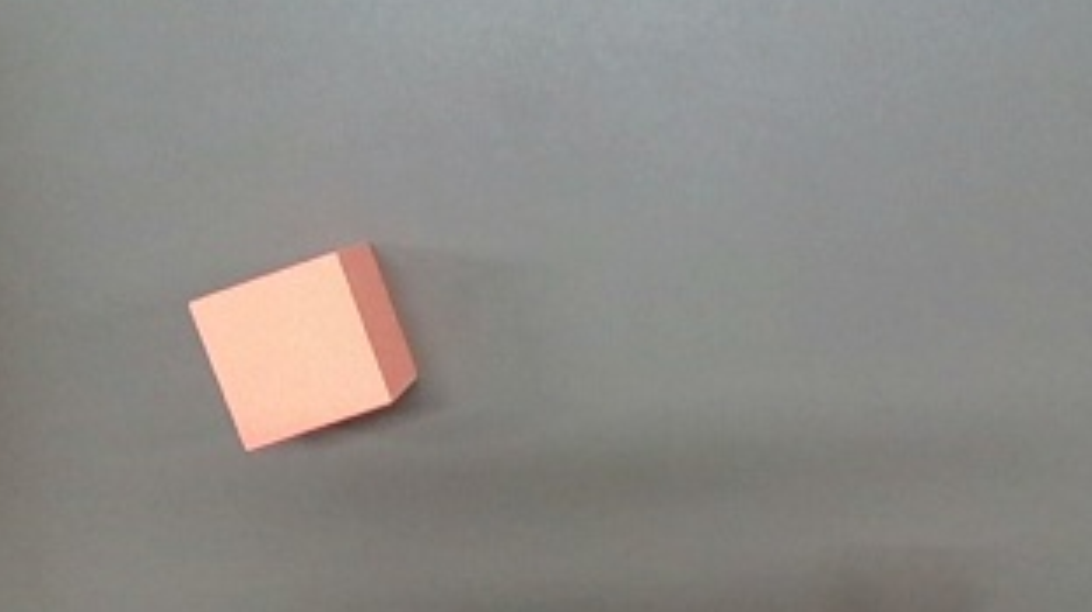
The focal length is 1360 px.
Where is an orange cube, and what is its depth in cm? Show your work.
Location: (309, 354)
Edge pixels: (218, 378), (396, 316)
Span in pixels = √((396 − 218)² + (378 − 316)²) = 188 px
True span ≈ 7.3 cm
Distance from the camera = focal length × true span ÷ span in pixels = 1360 × 7.3 ÷ 188 = 52.8 cm
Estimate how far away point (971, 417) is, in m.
0.564
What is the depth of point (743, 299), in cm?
55.8
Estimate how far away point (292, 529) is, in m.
0.580
